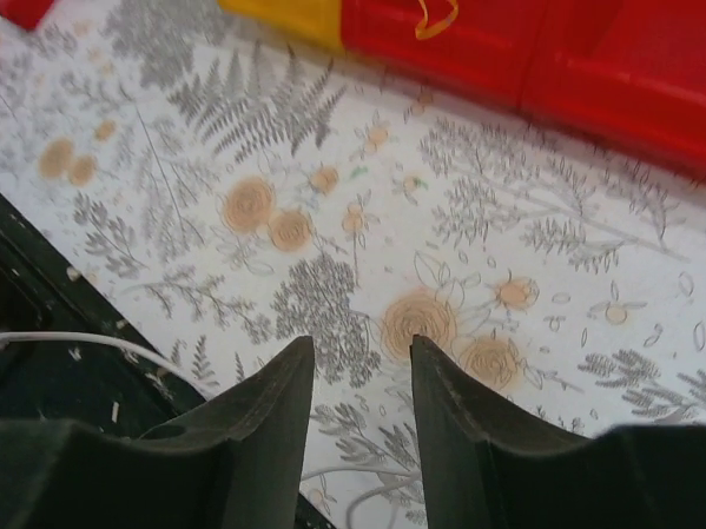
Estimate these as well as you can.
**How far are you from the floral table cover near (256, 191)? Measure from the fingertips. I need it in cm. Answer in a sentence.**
The floral table cover near (256, 191) is located 19.9 centimetres from the end effector's fingertips.

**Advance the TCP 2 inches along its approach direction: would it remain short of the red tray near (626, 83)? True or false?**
true

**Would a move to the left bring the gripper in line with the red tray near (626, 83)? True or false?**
false

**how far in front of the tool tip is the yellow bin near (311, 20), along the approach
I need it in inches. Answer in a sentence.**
The axial distance from the jaws to the yellow bin near (311, 20) is 9.3 inches.

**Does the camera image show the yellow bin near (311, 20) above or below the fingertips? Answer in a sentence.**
In the camera image, the yellow bin near (311, 20) is above the fingertips.

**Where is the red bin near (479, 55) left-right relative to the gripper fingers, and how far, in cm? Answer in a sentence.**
The left/right displacement of the red bin near (479, 55) relative to the tool tip is 5.9 centimetres to the right.

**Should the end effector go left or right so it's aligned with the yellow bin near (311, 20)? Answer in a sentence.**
Relative to my fingers, the yellow bin near (311, 20) is on my left.

